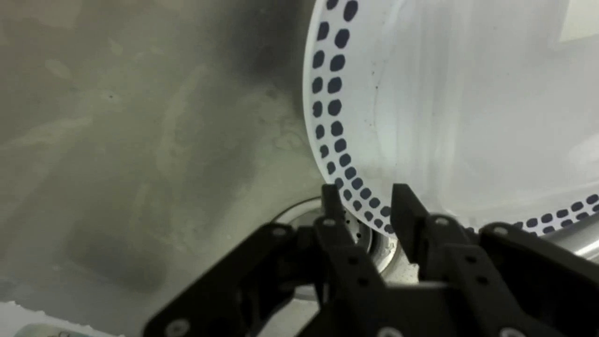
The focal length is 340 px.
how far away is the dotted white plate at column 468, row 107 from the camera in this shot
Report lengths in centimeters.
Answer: approximately 20.6cm
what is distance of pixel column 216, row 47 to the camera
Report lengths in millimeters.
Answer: approximately 175mm
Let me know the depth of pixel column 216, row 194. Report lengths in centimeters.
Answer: approximately 22.9cm
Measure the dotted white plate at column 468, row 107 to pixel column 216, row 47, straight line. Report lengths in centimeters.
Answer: approximately 14.9cm
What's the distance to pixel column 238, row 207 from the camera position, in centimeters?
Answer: approximately 23.8cm
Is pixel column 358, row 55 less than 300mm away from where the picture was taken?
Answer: yes
